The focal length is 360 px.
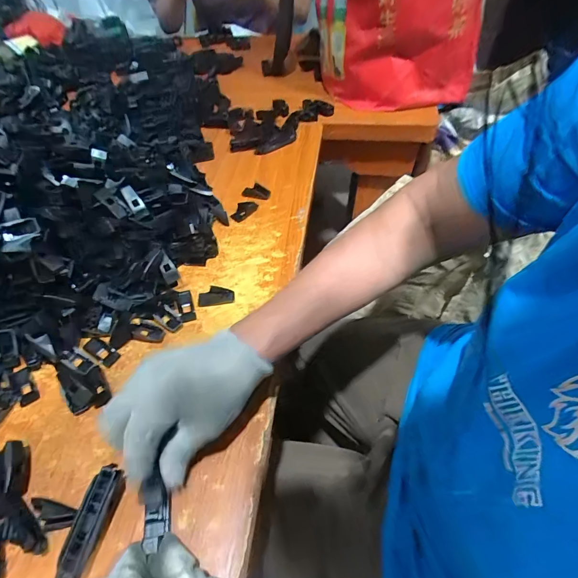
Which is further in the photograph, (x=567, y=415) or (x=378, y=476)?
(x=378, y=476)

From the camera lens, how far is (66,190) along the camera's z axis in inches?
15.03

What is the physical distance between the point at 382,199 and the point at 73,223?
393mm

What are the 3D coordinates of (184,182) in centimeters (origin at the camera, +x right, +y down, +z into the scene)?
(-15.0, -15.1, 50.5)

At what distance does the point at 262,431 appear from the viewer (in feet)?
1.01

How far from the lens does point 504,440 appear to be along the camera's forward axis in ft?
0.85

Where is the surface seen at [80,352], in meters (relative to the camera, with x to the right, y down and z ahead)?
(-0.214, 0.065, 0.350)

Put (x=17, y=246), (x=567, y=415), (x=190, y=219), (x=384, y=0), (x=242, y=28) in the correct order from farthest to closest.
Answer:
(x=242, y=28), (x=384, y=0), (x=190, y=219), (x=17, y=246), (x=567, y=415)

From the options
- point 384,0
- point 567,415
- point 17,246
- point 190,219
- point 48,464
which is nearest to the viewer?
point 567,415

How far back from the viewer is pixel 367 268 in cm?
32.7

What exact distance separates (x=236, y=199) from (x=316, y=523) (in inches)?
16.17

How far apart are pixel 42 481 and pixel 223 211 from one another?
36.6 cm

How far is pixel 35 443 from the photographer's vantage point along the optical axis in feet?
0.98

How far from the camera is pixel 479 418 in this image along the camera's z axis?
11.26 inches

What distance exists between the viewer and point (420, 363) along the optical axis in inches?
17.78

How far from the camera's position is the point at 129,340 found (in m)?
0.37

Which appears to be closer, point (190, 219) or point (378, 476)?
point (378, 476)

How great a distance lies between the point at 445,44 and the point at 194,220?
53.1 centimetres

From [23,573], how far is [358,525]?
0.892 ft

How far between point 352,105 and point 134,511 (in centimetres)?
71.8

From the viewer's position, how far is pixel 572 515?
202mm

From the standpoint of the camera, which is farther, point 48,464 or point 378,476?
point 378,476

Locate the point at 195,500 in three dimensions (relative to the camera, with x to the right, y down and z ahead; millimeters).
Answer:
(-74, 165, 272)
